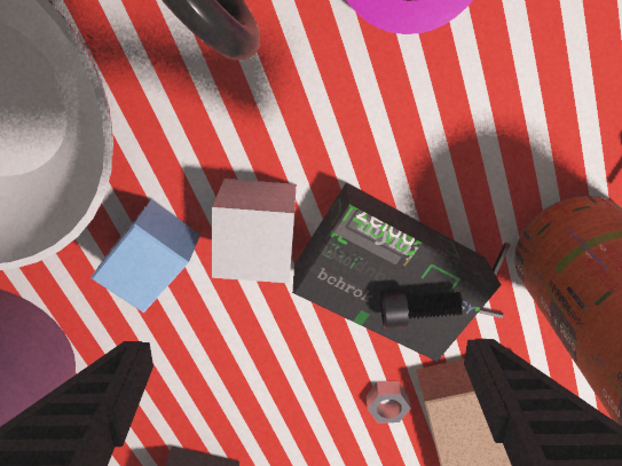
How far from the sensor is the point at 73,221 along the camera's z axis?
211 millimetres

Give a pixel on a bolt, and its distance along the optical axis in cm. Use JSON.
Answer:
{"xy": [417, 307], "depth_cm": 21.9}

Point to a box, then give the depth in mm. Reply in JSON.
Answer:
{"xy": [386, 259], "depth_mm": 222}

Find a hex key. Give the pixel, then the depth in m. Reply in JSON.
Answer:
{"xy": [496, 268], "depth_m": 0.250}

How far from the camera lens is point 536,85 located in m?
0.217

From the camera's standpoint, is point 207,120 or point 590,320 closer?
point 590,320

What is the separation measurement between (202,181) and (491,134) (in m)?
0.124

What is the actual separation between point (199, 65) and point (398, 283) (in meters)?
0.118

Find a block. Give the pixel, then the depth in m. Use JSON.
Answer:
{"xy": [253, 230], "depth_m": 0.211}

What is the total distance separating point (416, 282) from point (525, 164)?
0.069 meters

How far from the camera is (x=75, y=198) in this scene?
0.715 feet

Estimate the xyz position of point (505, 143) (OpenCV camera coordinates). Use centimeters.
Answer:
(8.1, -3.7, 22.7)

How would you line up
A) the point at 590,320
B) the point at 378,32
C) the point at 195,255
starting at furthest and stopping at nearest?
the point at 195,255, the point at 378,32, the point at 590,320

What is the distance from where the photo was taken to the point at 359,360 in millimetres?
277

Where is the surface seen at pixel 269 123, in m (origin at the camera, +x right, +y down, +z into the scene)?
(-0.017, -0.045, 0.224)

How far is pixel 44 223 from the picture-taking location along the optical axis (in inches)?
8.72

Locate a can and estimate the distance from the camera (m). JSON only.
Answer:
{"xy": [613, 310], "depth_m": 0.173}

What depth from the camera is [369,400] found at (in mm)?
281

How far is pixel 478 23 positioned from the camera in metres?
0.207

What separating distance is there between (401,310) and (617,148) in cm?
11.5

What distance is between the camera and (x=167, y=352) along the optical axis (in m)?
0.276

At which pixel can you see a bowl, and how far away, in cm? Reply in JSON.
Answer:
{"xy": [21, 128], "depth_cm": 22.2}

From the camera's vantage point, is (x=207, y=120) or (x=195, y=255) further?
(x=195, y=255)
